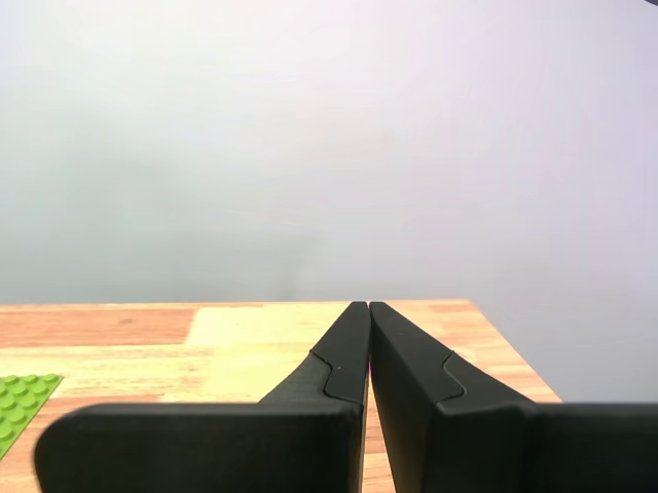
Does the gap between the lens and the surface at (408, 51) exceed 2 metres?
no
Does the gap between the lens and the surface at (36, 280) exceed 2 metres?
no
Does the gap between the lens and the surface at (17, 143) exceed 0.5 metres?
yes
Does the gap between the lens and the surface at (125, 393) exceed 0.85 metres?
no
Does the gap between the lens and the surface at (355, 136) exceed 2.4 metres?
no
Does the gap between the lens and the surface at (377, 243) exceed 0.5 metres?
yes
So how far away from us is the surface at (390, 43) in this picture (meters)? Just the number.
0.918
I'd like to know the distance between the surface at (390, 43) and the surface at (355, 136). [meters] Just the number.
0.219
